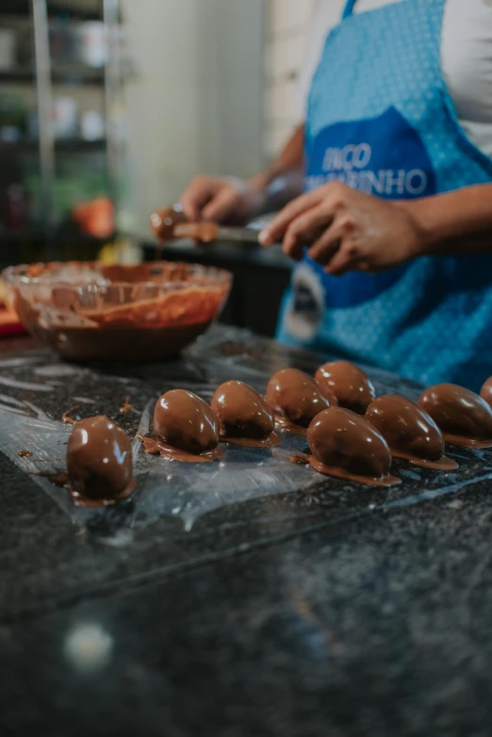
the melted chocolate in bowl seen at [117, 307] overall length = 19 cm
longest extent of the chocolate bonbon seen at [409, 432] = 7 cm
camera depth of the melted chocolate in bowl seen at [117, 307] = 95 cm
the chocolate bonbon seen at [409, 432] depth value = 74 cm
